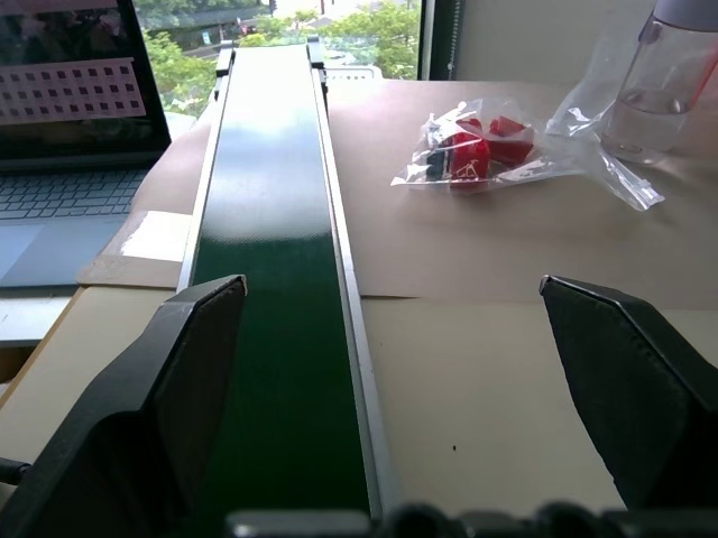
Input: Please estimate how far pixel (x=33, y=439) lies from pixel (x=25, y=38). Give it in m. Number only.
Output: 0.509
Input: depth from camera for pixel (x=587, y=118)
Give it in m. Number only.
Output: 0.409
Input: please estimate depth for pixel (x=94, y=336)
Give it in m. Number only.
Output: 0.254
